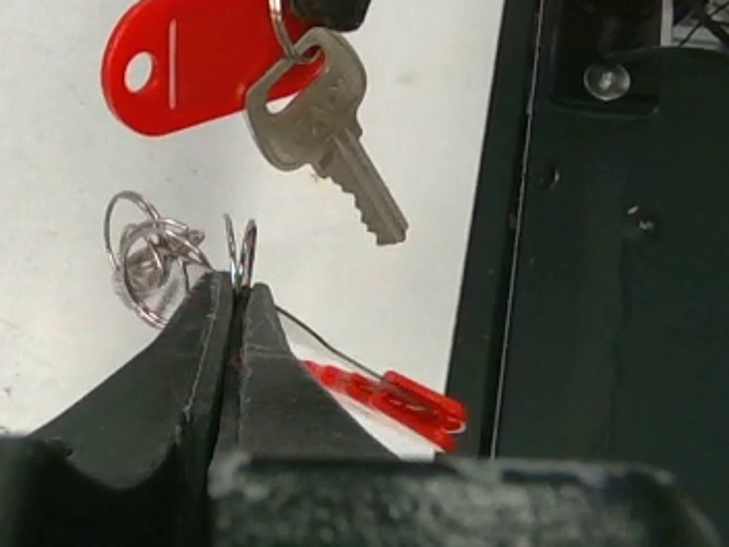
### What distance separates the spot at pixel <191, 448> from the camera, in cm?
7.6 cm.

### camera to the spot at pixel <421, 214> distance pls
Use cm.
55.0 cm.

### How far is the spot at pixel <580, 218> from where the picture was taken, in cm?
54.9 cm.

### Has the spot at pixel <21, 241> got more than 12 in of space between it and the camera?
Yes.

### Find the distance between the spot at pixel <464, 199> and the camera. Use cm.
55.3 cm.

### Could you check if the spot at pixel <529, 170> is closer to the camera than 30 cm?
No.

